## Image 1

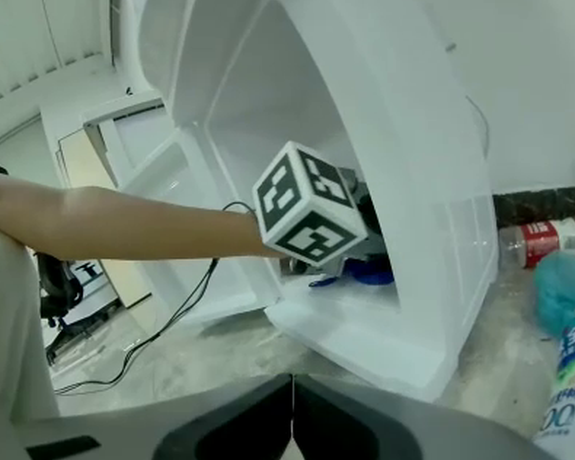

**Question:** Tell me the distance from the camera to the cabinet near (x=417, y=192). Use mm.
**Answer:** Approximately 128mm.

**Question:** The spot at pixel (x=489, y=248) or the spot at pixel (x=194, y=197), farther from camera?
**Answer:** The spot at pixel (x=194, y=197).

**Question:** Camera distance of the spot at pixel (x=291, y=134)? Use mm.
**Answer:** Approximately 376mm.

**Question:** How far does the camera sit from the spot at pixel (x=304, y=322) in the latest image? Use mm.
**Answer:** Approximately 287mm.

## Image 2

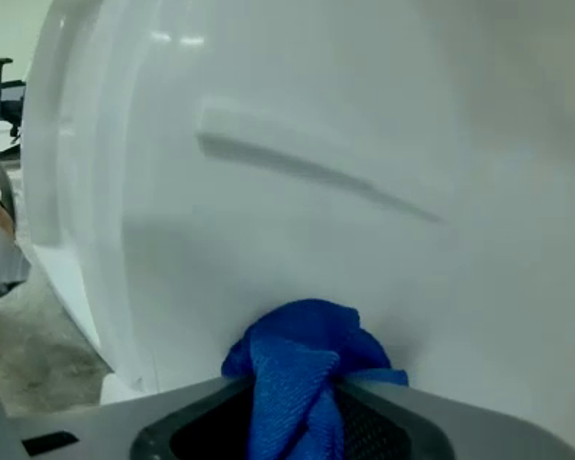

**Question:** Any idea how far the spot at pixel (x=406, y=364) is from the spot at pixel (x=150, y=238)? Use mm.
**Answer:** Approximately 165mm.

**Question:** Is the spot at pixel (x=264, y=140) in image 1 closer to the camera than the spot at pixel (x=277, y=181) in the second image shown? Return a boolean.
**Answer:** False

